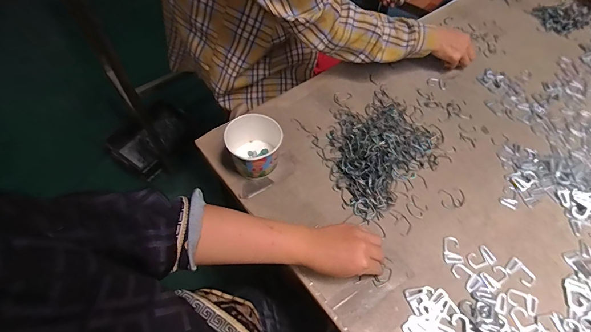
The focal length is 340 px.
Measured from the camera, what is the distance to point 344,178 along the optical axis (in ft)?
1.950

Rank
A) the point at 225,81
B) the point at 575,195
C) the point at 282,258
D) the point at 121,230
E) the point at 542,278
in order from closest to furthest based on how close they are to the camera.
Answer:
the point at 121,230
the point at 282,258
the point at 542,278
the point at 575,195
the point at 225,81

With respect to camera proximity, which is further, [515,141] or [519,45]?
[519,45]

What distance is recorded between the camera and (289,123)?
0.675m

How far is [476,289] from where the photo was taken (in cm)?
49.9

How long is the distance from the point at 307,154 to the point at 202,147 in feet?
0.655

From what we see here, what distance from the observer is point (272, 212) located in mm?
564

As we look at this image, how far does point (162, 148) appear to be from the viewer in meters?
1.562

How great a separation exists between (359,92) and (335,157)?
0.187 meters

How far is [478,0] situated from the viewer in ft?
3.110

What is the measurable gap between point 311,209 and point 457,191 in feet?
0.849

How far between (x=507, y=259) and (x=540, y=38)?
659mm

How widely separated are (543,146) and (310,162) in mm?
456

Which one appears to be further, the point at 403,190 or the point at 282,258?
the point at 403,190

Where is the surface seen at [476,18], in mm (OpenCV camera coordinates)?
(481, -392, 899)

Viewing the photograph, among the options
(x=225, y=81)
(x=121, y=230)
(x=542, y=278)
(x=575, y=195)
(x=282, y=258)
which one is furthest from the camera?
(x=225, y=81)

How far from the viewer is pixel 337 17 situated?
0.633m

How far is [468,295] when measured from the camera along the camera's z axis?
495 mm

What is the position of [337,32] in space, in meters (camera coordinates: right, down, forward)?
(0.079, -0.251, 0.635)

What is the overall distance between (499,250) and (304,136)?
0.382m

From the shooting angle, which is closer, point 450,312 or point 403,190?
point 450,312

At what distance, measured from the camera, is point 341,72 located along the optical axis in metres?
0.760

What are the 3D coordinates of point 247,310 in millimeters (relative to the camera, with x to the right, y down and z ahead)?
(-76, 229, 536)
